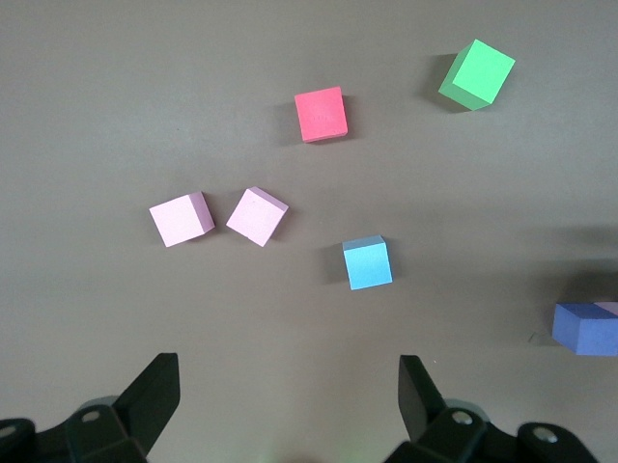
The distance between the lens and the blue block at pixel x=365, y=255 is 529 mm.
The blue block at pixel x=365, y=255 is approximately 59 mm in width.
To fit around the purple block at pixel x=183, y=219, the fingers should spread 78 mm.
